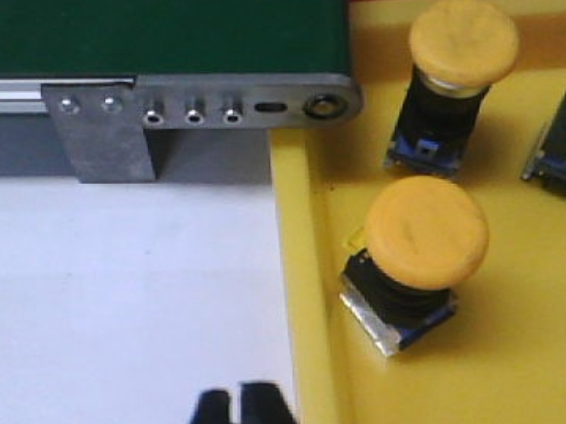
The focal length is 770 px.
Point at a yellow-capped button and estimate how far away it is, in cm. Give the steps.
Location: (428, 231)
Edges: (365, 233), (488, 233)
Apparent size = 488 - 365 = 123 px
Physical size ~ 3.7 cm
Depth = focal length * physical size / apparent size = 770 * 3.7 / 123 = 23.2 cm
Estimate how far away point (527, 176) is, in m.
0.322
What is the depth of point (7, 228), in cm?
32.8
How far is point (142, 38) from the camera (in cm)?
28.0
